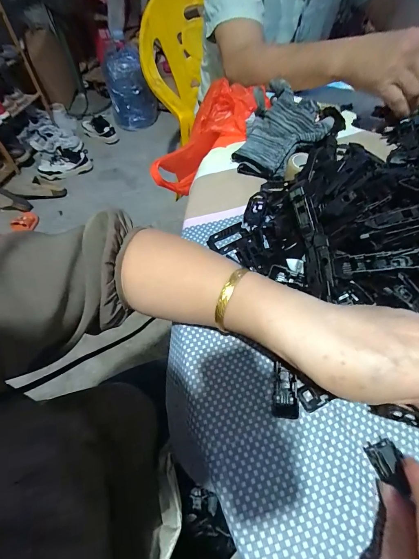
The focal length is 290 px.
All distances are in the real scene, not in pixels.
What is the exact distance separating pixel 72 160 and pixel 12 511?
6.396 feet

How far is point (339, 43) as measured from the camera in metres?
0.419

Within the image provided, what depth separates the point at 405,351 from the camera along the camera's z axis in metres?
0.171

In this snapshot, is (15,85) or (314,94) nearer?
(314,94)

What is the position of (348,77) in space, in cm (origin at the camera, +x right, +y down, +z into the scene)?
(21.2, -30.7, 43.0)

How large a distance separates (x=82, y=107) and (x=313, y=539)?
2722 mm

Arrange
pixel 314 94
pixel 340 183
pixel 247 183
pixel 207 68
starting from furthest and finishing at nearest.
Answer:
1. pixel 207 68
2. pixel 314 94
3. pixel 247 183
4. pixel 340 183

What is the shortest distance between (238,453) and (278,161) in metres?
0.320

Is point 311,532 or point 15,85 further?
point 15,85

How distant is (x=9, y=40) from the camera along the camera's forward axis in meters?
1.744

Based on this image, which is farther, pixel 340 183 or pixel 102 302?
pixel 340 183

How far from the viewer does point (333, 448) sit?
21.2 cm

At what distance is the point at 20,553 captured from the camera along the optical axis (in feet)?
0.656

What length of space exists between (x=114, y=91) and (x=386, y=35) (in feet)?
6.937

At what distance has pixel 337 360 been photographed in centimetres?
17.7

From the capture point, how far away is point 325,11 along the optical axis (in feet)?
2.321

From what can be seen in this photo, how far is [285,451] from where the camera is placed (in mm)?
216

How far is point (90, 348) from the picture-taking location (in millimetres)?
1127

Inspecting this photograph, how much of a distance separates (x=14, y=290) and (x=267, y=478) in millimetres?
221

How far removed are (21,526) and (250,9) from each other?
858 millimetres

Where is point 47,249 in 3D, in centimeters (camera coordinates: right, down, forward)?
(-12.9, -2.4, 24.0)

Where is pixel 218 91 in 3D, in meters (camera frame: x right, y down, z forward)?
(0.015, -0.312, 0.480)

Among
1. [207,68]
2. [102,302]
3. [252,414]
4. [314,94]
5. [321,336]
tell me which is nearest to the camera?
[321,336]
